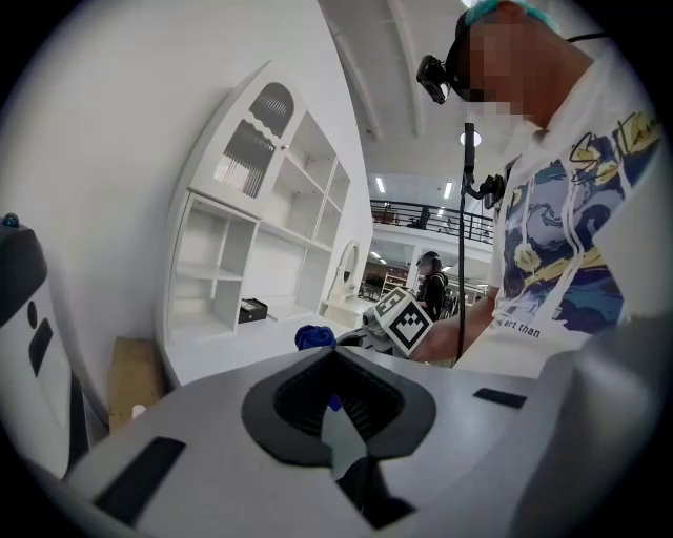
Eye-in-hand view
Looking at this photo, what's the depth of pixel (351, 141)? Answer: 1.364 m
Looking at this photo, what's the depth of pixel (324, 152)? Answer: 0.925 m
Looking at this photo, what's the depth of pixel (434, 141)? Answer: 2.743 m
Looking at this photo, what's the depth of pixel (220, 313)? Answer: 0.632 m
Looking at this photo, what's the depth of pixel (308, 337)? Answer: 0.204 m
